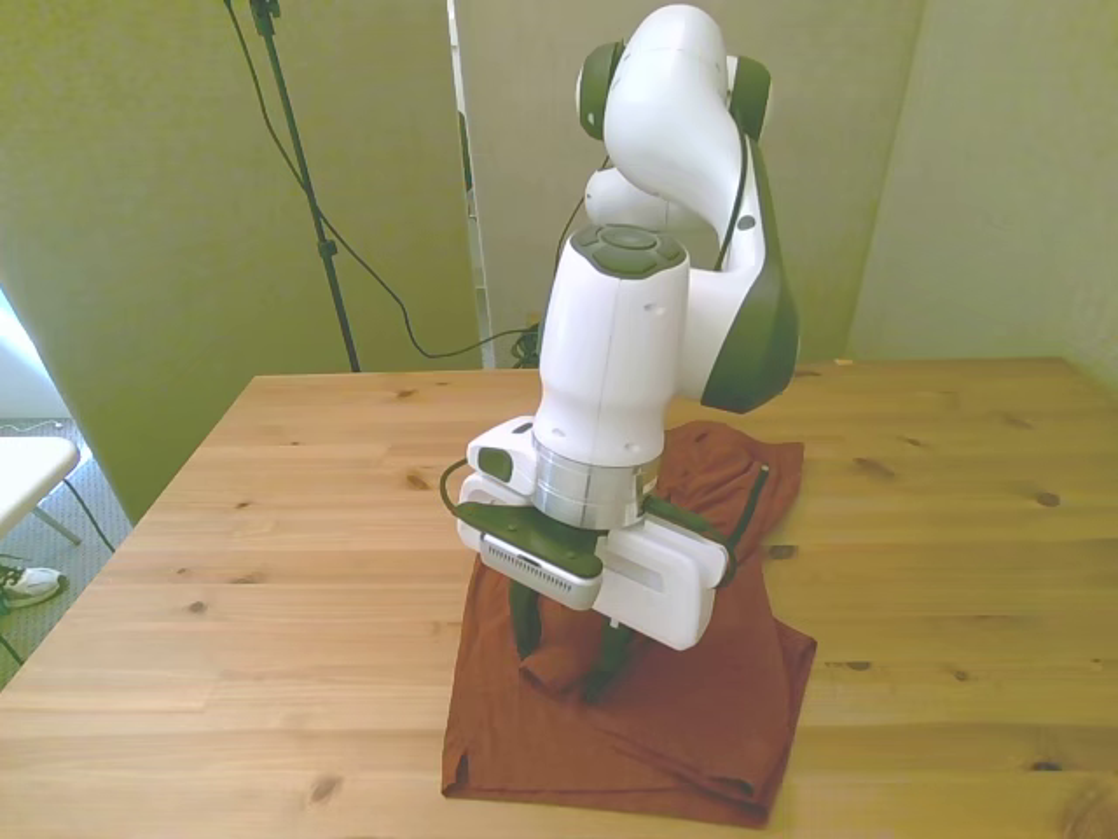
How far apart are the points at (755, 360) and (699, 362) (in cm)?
3.7
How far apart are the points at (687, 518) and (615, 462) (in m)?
0.062
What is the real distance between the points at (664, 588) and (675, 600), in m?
0.010
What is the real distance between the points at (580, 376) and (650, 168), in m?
0.282
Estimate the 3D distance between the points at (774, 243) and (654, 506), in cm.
22.5
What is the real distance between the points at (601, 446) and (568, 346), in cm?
6.4
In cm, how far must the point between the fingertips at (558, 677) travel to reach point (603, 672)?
5.9
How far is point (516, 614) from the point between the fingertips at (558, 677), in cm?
6.4
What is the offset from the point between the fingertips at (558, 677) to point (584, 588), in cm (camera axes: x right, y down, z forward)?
1.8, -8.8, -6.8
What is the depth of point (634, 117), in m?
0.581
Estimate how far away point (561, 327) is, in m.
0.403
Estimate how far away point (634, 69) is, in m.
0.593
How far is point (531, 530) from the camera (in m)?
0.495
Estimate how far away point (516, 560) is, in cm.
51.2
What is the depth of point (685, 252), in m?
0.404
